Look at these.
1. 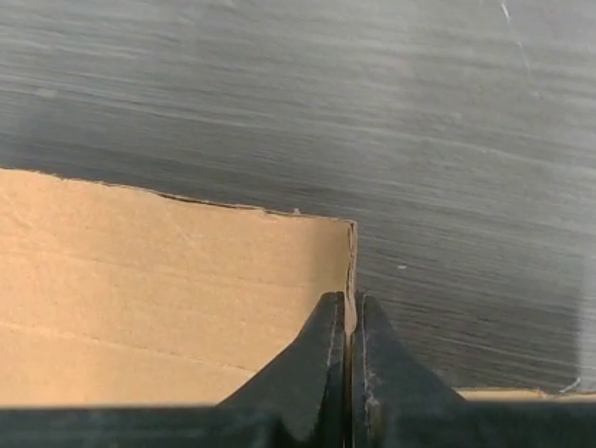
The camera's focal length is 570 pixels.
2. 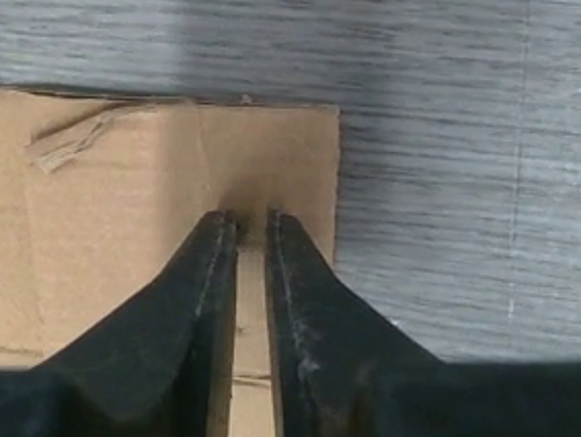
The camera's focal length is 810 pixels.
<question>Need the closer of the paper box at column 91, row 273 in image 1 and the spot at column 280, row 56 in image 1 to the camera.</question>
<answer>The paper box at column 91, row 273 in image 1.</answer>
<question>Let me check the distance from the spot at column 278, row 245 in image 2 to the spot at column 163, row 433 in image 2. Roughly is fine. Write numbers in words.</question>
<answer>Six centimetres.</answer>
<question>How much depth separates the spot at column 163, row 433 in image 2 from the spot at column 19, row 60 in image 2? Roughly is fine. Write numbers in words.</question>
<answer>Seven centimetres.</answer>
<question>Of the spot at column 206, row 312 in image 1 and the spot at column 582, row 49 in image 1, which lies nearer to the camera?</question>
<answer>The spot at column 206, row 312 in image 1.</answer>
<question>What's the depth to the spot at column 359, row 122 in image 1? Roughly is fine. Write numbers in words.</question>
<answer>Twenty-nine centimetres.</answer>
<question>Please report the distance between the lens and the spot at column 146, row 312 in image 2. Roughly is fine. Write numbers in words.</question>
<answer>Ten centimetres.</answer>
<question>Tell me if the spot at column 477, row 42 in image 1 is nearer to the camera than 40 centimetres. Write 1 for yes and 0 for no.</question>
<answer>1</answer>
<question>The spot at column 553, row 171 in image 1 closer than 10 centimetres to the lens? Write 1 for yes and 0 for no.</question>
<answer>0</answer>
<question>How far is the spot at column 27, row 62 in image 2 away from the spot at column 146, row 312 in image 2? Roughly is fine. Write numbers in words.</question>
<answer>Seven centimetres.</answer>
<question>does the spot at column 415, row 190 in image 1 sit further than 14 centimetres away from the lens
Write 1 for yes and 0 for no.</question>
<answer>1</answer>
